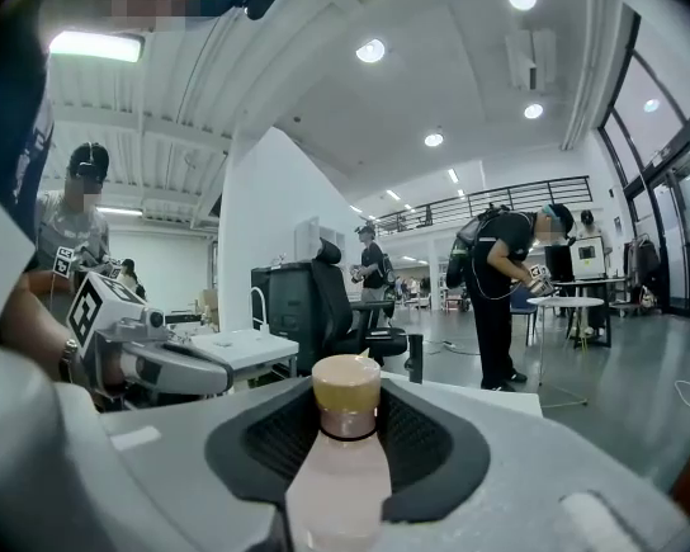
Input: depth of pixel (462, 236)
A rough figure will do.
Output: 132 cm
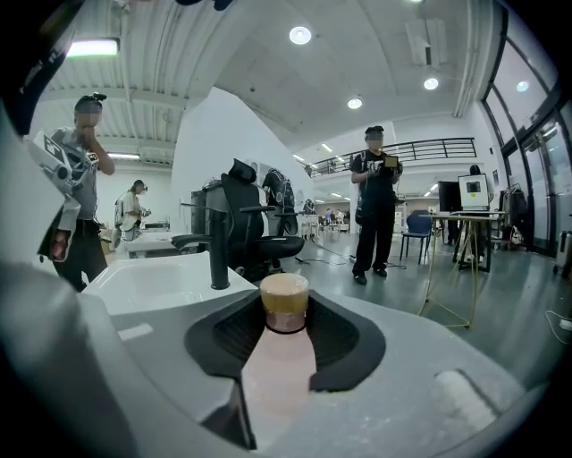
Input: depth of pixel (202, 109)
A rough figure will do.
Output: 129 cm
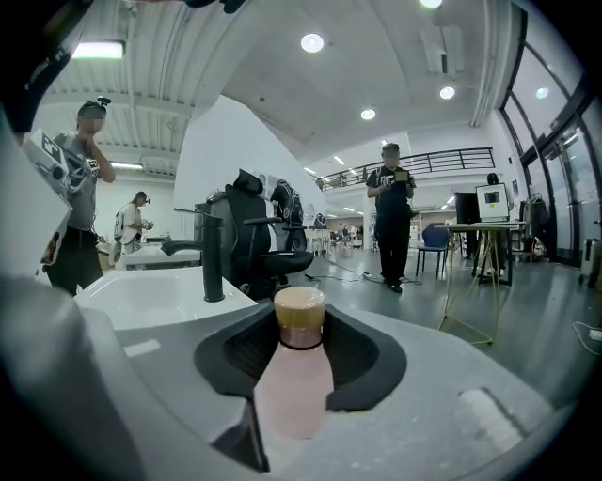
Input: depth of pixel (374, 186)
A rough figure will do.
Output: 145 cm
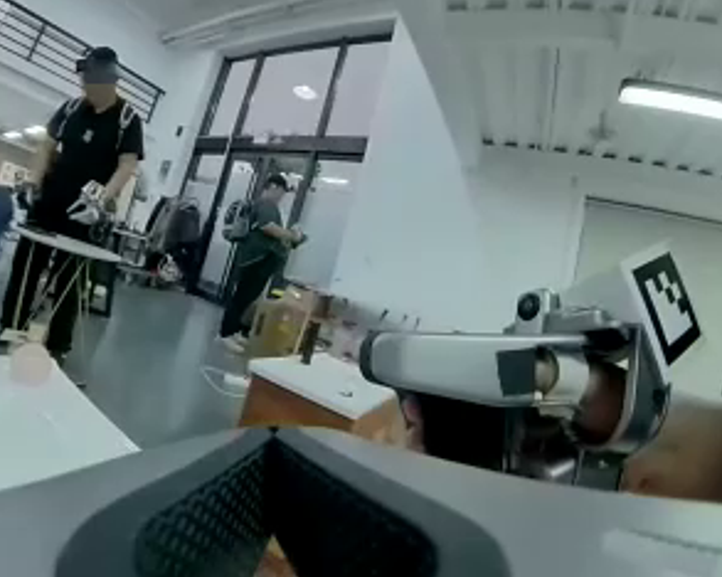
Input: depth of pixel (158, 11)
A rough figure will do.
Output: 503 cm
